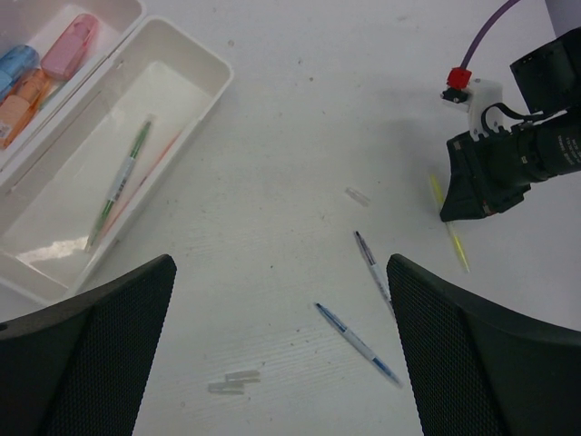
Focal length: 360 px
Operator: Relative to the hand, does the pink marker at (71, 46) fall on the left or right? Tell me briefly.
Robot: Left, as far as I can tell.
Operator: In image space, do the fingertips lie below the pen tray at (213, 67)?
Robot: Yes.
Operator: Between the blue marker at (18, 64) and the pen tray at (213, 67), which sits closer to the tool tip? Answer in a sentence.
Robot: The pen tray sits closer.
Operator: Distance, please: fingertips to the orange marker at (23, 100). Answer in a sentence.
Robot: The fingertips are 33.4 cm from the orange marker at (23, 100).
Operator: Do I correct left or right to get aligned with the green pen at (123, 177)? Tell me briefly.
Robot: Left, as far as I can tell.
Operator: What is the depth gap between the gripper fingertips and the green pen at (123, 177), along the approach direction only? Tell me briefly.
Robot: 19.0 cm in the pointing direction.
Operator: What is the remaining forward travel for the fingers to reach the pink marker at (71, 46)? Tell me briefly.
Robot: Looks like 28.5 cm.
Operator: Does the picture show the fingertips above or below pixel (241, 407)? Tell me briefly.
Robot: The fingertips appear above pixel (241, 407) in the picture.
